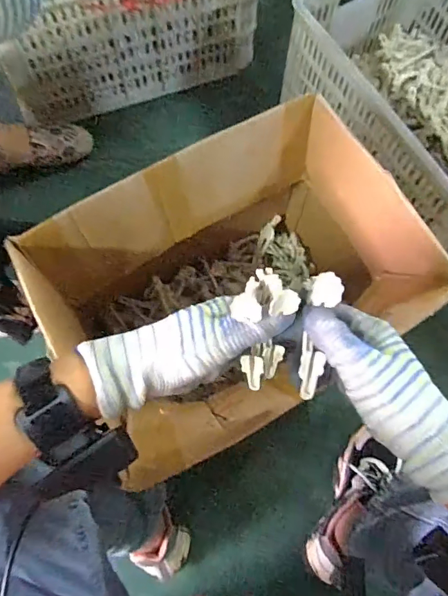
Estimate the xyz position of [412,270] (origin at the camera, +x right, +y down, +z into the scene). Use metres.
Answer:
(0.215, -0.031, 0.513)

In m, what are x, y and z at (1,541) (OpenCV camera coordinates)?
(-0.160, 0.176, 0.323)

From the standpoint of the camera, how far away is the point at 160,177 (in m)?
0.507

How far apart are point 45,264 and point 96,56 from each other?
532 mm

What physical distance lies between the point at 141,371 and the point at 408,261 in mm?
348

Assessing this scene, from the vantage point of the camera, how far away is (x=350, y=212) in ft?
1.886

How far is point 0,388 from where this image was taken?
29.4 centimetres

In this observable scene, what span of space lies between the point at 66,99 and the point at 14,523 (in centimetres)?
82.2

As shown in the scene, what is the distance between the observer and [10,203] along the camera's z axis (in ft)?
2.828

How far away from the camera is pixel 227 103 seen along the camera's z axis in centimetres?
108.2

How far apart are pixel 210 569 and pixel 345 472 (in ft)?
0.917

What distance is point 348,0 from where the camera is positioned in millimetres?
809

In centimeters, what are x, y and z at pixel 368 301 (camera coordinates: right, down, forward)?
(18.0, 0.5, 56.0)

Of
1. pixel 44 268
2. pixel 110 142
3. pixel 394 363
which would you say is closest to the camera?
pixel 394 363

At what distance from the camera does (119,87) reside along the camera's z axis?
932mm

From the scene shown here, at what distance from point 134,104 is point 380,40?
52.0 cm

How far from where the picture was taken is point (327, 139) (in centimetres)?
54.6

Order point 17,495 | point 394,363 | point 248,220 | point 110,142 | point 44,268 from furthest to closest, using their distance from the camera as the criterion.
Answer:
point 110,142 > point 248,220 > point 44,268 > point 17,495 > point 394,363

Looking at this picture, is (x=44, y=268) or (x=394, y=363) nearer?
(x=394, y=363)

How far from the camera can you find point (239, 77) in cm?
102.7

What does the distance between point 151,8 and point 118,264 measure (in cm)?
50.5

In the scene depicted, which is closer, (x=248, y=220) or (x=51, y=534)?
(x=51, y=534)

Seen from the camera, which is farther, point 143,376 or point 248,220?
point 248,220
